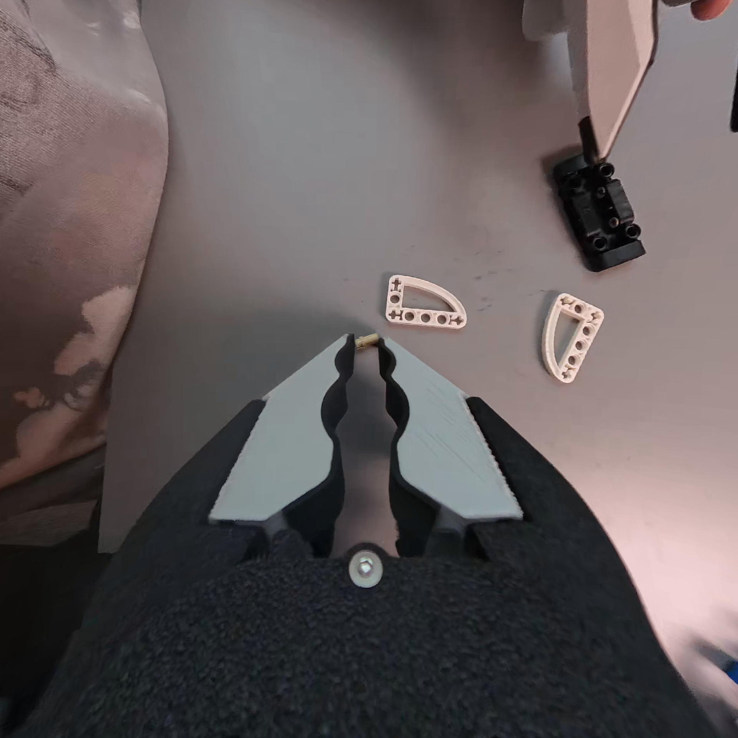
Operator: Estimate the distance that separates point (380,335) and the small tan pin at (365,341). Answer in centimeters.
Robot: 1.0 cm
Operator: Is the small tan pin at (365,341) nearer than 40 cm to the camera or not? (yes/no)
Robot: yes
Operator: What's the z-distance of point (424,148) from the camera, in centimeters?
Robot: 16.1 cm
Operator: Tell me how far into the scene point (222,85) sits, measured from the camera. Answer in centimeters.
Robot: 16.6 cm
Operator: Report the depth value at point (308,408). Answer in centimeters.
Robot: 9.2 cm
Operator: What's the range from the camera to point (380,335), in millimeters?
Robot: 157 mm
